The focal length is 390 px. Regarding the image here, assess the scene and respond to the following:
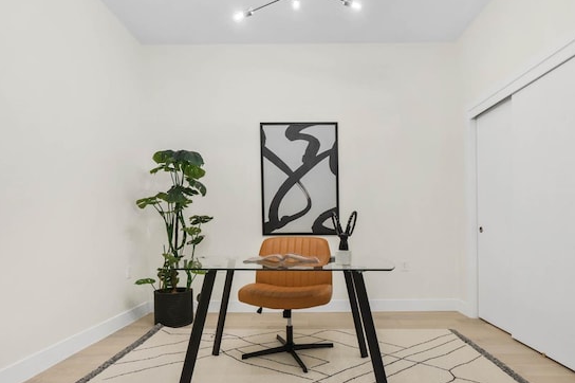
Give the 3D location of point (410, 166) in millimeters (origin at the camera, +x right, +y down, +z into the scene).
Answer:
(1335, -270, 4210)

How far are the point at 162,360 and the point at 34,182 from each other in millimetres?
1463

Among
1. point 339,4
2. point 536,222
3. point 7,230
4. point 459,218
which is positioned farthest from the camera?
point 459,218

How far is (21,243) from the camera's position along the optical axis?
2449mm

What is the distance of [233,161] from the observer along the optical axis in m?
4.26

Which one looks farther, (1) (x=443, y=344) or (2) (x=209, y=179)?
(2) (x=209, y=179)

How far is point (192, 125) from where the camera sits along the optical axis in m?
4.30

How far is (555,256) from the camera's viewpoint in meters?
2.60

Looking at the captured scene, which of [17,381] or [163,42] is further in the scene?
[163,42]

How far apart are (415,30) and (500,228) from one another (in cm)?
211

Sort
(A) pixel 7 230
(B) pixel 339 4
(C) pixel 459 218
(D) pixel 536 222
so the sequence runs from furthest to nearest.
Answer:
(C) pixel 459 218, (B) pixel 339 4, (D) pixel 536 222, (A) pixel 7 230

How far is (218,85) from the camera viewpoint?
430 cm

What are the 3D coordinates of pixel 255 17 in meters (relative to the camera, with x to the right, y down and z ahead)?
(-0.31, -1.66, 3.71)

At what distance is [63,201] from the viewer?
2.87m

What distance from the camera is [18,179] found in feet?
8.01

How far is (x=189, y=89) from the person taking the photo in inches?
170

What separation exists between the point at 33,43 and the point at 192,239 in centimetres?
212

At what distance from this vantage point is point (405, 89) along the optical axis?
4.25 m

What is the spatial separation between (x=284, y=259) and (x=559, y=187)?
6.19 feet

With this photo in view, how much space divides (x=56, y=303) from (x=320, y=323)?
216 cm

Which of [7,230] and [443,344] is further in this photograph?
[443,344]

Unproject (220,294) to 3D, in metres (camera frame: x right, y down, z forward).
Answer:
(-0.72, 1.10, 4.22)

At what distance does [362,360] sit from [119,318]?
2.22m
